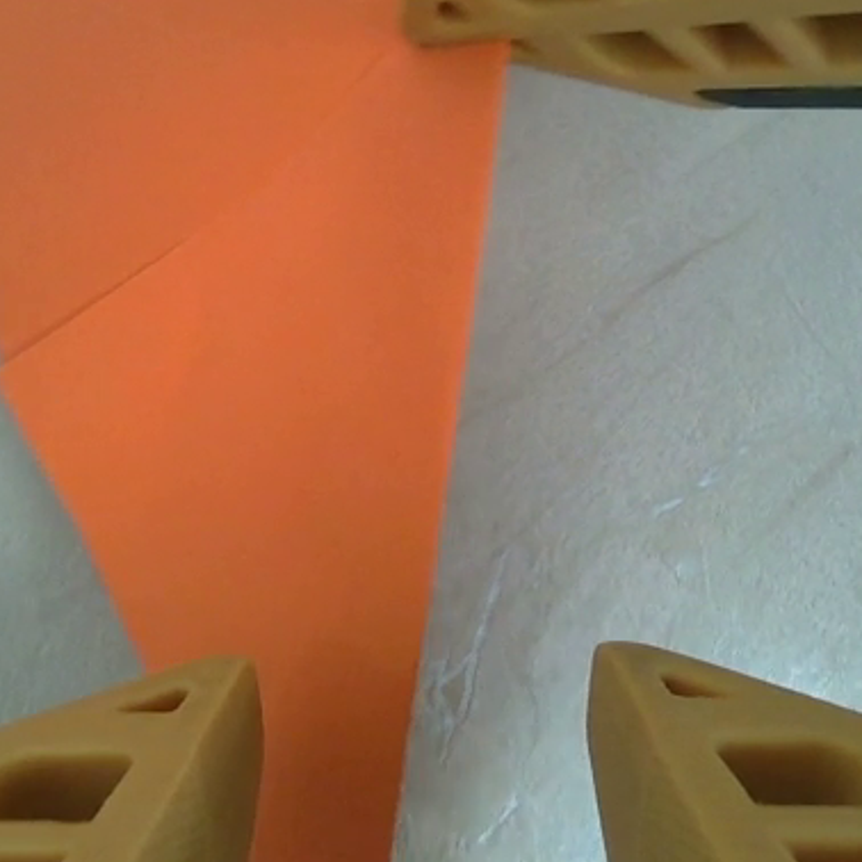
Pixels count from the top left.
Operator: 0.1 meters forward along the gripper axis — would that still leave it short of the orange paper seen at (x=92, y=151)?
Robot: No.
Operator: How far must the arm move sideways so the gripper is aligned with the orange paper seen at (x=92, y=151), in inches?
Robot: Left: 2.1 inches.
